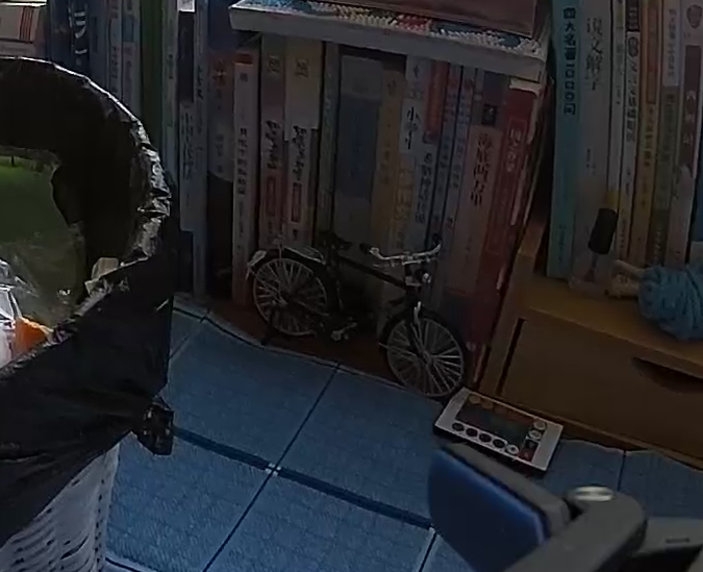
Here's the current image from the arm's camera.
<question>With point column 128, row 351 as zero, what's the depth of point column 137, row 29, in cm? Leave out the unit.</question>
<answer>24.9</answer>
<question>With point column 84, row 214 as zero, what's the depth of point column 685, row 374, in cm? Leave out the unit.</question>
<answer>12.5</answer>
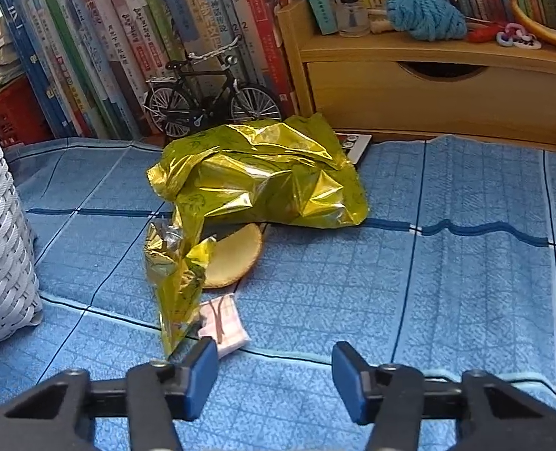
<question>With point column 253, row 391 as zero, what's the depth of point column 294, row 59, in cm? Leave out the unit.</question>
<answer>12.6</answer>
